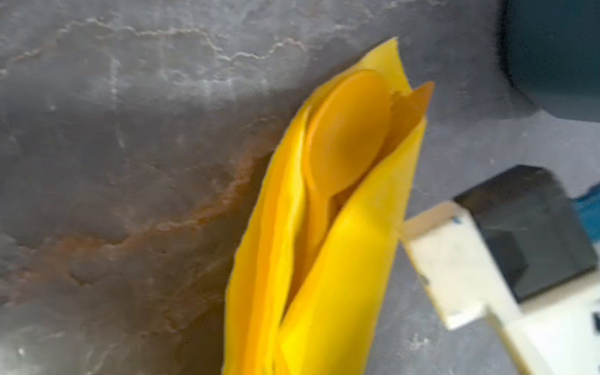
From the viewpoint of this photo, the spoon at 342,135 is 7.1 inches away.
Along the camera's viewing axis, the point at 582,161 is 19.7 inches out.
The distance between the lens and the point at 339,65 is 7.8 inches.
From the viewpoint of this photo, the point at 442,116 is 10.6 inches away.
